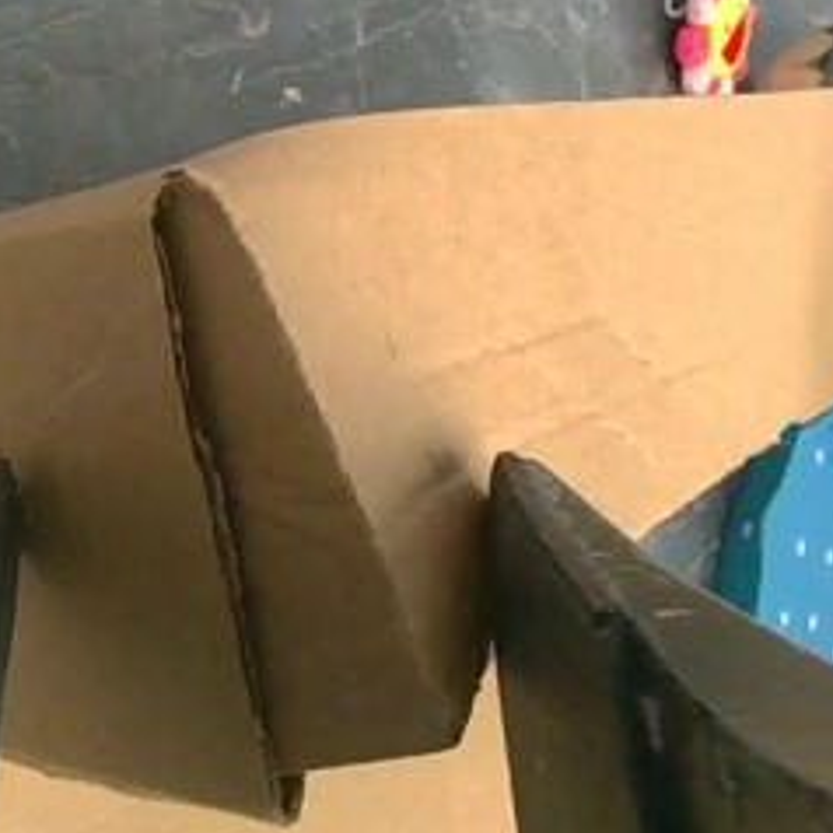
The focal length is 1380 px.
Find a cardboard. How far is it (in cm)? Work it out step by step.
Position in the image: (250, 365)
Edge pixels: (209, 154), (365, 761)
Span in the image = √((365 − 209)² + (761 − 154)²) = 627 px
Physical span ≈ 5.8 cm
Distance = focal length × physical span / span in the image = 1380 × 5.8 / 627 = 12.8 cm
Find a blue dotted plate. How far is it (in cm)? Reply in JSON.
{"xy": [817, 558], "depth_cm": 63.7}
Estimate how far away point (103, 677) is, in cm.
14.0
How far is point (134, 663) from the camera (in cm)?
13.6
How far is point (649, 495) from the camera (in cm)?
18.4
